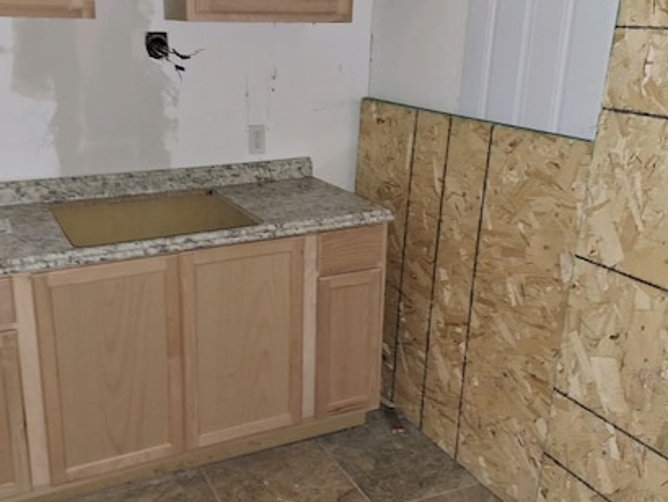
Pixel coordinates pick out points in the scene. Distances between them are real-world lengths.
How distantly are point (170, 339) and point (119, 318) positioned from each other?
184mm

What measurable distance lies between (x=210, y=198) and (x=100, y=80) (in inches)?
22.5

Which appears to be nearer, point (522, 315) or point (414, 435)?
point (522, 315)

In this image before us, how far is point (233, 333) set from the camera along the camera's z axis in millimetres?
2319

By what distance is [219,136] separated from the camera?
264 centimetres

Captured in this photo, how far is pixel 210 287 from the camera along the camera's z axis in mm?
2217

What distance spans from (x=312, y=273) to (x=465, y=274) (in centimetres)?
51

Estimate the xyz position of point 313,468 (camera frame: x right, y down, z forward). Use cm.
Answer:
(-7, 75, 253)

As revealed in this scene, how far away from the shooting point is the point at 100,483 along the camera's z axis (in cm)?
227

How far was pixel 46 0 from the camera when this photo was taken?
6.29 feet

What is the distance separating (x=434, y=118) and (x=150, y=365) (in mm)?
1245

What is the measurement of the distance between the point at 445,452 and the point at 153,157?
149 centimetres

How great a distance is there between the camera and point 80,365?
6.80 feet

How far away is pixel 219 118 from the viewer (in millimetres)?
2615

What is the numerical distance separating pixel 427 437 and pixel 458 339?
0.46m

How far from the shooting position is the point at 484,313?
2.38 meters

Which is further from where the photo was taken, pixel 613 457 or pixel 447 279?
pixel 447 279

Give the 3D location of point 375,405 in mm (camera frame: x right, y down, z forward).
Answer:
(150, 571, 2728)

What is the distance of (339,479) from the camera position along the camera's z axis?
8.15ft

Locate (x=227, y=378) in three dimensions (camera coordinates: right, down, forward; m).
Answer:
(-0.35, 0.42, 2.36)
